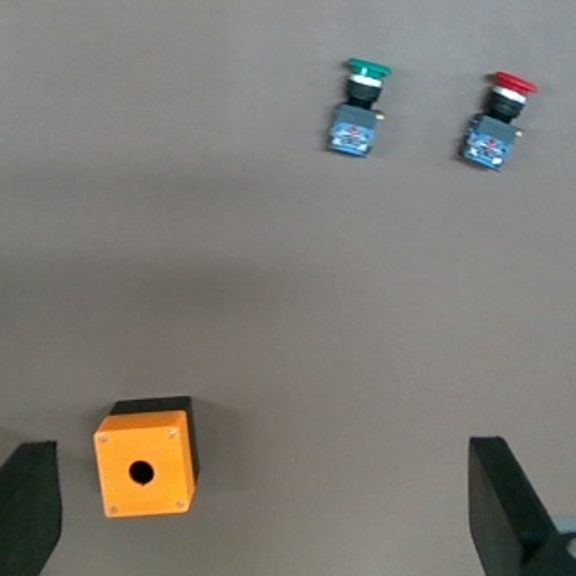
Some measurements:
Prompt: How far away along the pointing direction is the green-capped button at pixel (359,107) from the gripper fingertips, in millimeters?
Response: 430

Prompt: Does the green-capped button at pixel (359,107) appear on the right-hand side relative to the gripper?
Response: Yes

